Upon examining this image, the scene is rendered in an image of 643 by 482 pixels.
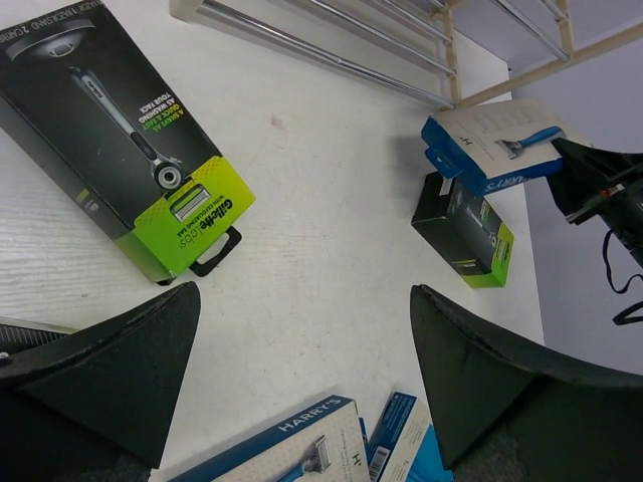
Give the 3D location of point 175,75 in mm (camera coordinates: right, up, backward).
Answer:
(-132, 155, -358)

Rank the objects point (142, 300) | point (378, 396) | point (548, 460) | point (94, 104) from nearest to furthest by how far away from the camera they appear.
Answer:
point (548, 460)
point (94, 104)
point (142, 300)
point (378, 396)

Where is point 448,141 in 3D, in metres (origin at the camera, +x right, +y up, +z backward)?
(0.153, 0.123, -0.465)

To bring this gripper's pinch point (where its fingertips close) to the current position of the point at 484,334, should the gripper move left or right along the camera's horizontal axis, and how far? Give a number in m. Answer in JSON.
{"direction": "right", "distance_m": 0.045}

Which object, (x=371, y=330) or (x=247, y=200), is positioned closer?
(x=247, y=200)

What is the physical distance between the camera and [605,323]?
771 millimetres

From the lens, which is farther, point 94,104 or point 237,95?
point 237,95

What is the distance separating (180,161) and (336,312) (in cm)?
24.1

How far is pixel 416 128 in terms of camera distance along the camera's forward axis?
1.952 ft

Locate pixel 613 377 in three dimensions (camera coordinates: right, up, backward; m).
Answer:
(0.050, -0.022, -0.066)

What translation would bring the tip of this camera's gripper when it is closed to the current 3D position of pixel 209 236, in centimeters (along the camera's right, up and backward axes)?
(-8.0, 2.4, -15.6)

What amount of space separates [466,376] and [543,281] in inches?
34.81

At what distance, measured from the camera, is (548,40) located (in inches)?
18.49

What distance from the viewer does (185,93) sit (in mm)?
363

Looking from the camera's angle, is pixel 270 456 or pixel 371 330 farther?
pixel 371 330

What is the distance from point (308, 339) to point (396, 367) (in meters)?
0.15

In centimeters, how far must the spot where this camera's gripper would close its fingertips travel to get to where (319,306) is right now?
29.0

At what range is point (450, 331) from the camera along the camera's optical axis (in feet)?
0.35

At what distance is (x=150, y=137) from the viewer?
28.3 cm

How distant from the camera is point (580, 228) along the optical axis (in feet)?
2.62

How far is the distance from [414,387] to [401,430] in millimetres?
89

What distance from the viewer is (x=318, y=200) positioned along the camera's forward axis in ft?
1.48

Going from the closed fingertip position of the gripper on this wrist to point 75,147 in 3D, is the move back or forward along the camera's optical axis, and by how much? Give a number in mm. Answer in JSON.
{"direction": "forward", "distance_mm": 102}

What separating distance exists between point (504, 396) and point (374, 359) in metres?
0.42

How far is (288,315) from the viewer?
40.7cm

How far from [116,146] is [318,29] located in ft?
1.07

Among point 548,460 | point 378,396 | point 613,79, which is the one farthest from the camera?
point 613,79
